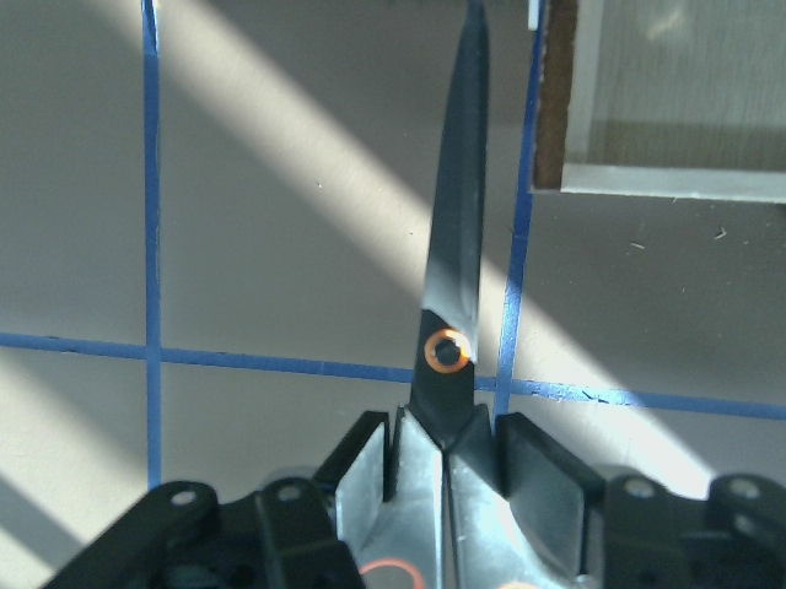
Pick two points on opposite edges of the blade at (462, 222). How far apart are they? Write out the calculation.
Actual span ≈ 1.2 cm
Endpoints: (432, 220), (481, 224)
Span in pixels = sqrt((481 - 432)^2 + (224 - 220)^2) = 49 px
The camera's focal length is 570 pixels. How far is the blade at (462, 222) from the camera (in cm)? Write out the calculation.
Distance = focal length * actual span / span in pixels = 570 * 1.2 / 49 = 14.0 cm
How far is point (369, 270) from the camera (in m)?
0.367
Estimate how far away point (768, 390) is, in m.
0.365
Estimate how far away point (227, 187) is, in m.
0.363
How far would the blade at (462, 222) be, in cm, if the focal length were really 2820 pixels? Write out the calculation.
Distance = focal length * actual span / span in pixels = 2820 * 1.2 / 49 = 69.1 cm
